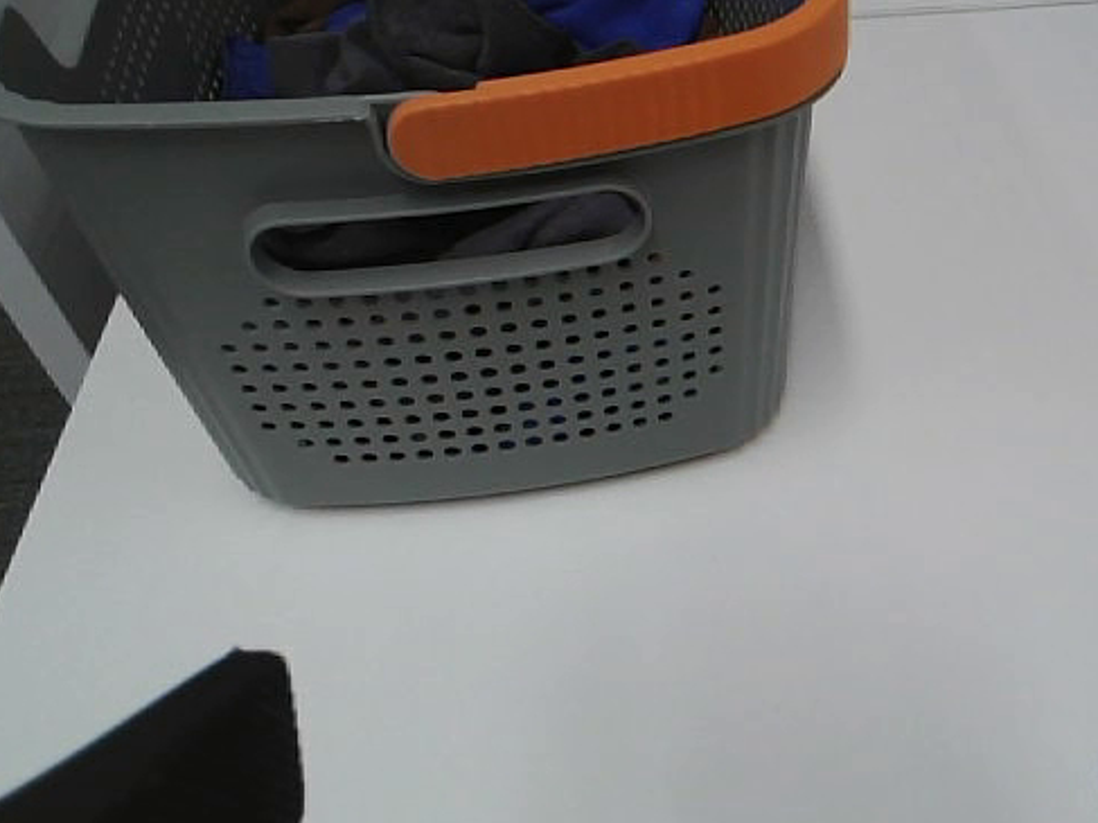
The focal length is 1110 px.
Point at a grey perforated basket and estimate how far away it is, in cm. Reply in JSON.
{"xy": [625, 352], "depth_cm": 39.7}
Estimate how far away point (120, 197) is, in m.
0.322
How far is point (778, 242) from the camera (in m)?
0.384
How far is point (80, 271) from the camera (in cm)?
59.9
